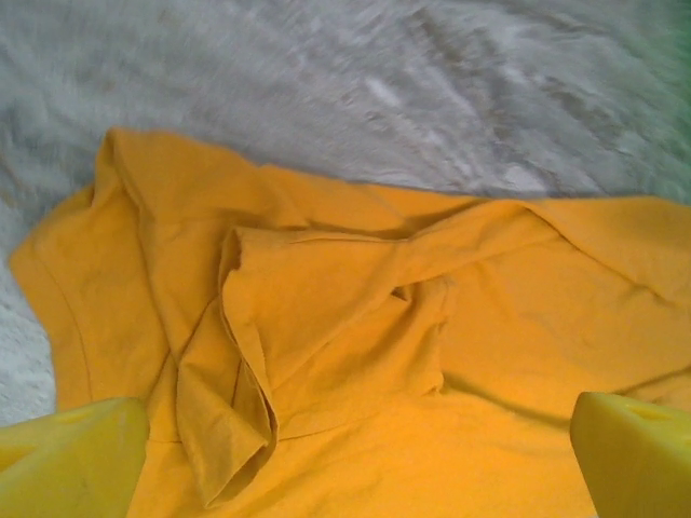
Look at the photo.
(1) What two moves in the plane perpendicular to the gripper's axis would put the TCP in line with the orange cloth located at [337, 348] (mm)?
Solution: left: 12 mm / down: 98 mm
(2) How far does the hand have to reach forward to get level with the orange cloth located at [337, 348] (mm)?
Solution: 154 mm
